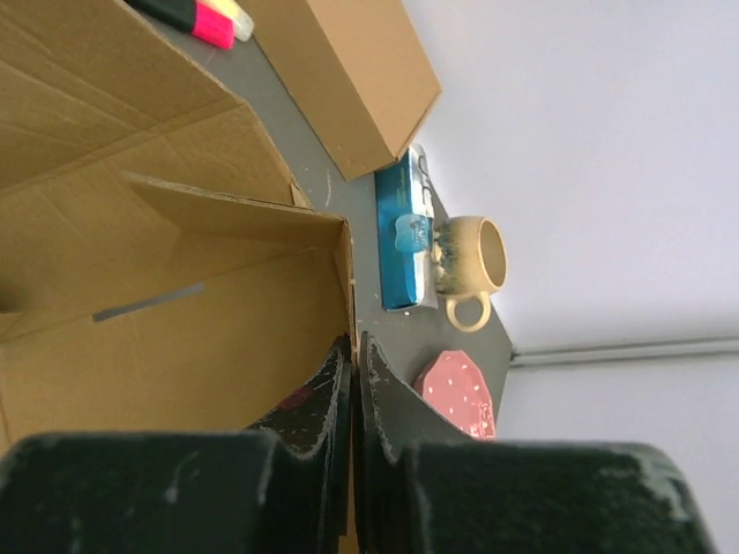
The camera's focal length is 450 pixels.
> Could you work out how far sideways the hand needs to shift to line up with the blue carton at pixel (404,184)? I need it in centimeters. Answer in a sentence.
Centering the tool tip on the blue carton at pixel (404,184) calls for a sideways translation of 4.4 cm right.
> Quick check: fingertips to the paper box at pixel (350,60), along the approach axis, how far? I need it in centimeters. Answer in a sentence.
The remaining forward travel before the fingers are even with the paper box at pixel (350,60) is 32.8 cm.
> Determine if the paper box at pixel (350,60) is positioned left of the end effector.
yes
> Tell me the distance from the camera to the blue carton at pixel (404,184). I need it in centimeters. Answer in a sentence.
In camera coordinates, the blue carton at pixel (404,184) has a depth of 49.6 cm.
